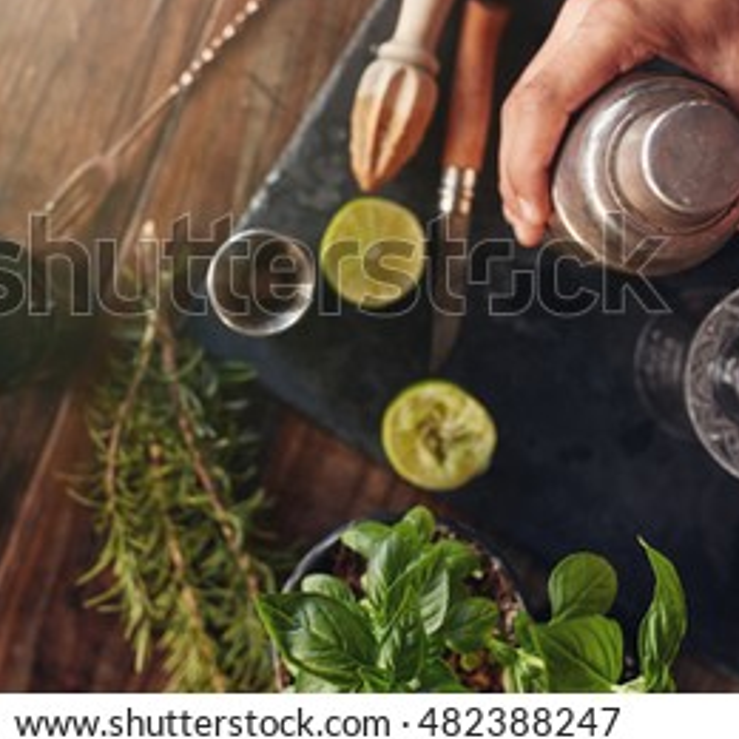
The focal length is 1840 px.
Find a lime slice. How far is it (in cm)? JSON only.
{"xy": [439, 436], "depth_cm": 84.3}
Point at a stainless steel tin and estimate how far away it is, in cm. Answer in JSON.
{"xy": [652, 174], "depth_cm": 71.1}
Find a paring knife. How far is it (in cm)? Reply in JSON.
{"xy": [461, 169], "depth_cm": 85.0}
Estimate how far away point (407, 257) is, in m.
0.846
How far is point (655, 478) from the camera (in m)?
0.859
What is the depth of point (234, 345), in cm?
85.9
